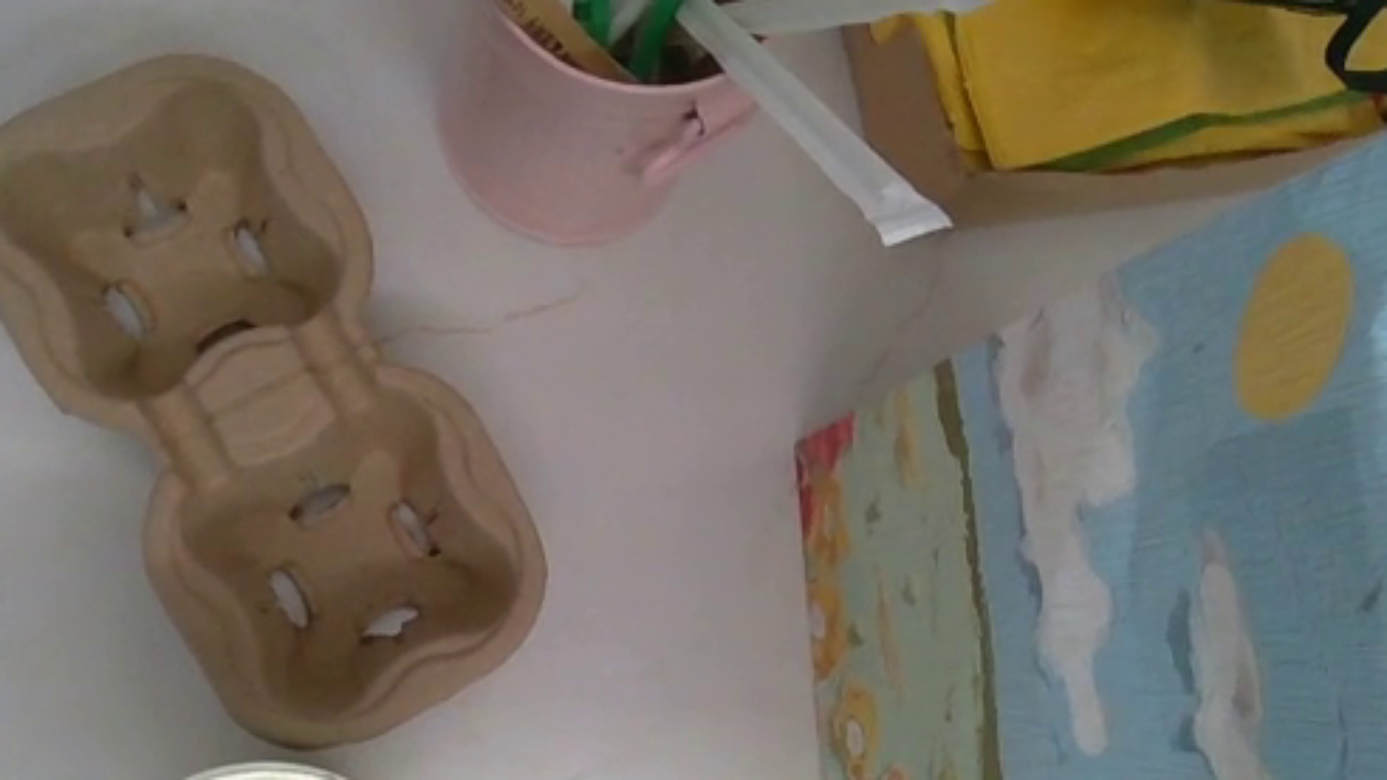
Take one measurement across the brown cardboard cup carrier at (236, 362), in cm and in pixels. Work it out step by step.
Physical size ~ 21.0 cm
Edge pixels: (80, 87), (429, 702)
Size in the image = sqrt((429 - 80)**2 + (702 - 87)**2) = 707 px
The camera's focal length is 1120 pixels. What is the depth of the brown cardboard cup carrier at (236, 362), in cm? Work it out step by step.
Depth = focal length * physical size / size in the image = 1120 * 21.0 / 707 = 33.3 cm
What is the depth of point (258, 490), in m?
0.346
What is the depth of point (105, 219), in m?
0.358
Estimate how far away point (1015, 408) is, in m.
0.268
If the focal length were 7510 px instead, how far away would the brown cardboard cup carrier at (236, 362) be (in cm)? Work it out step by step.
Depth = focal length * physical size / size in the image = 7510 * 21.0 / 707 = 223.1 cm
